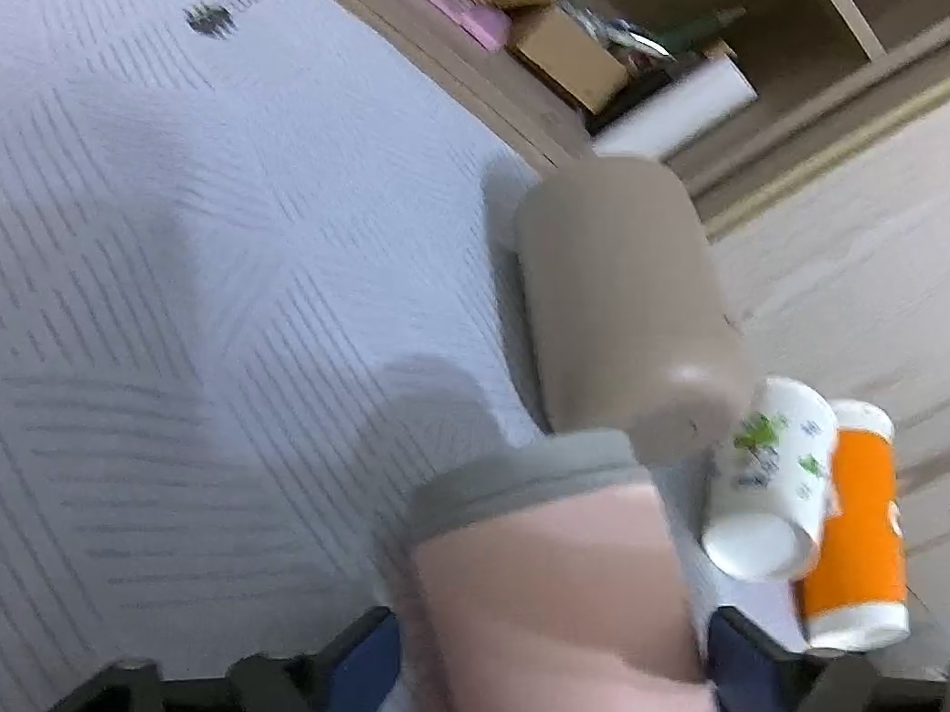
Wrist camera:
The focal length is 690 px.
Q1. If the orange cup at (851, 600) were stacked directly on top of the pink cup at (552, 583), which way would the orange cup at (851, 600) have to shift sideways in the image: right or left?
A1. left

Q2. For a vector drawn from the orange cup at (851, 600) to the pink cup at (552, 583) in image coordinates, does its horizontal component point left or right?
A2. left

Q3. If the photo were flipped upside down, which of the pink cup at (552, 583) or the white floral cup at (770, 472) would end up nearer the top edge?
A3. the pink cup

